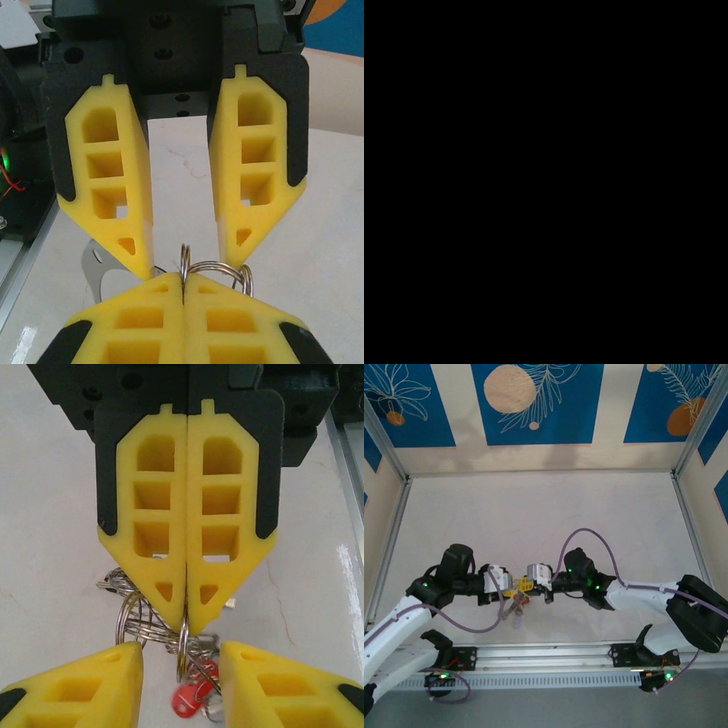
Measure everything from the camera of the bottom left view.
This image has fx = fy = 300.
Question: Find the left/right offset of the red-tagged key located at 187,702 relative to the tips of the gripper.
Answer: Right 0.7 cm.

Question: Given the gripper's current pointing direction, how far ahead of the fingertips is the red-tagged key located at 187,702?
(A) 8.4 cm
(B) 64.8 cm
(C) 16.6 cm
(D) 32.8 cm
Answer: (A)

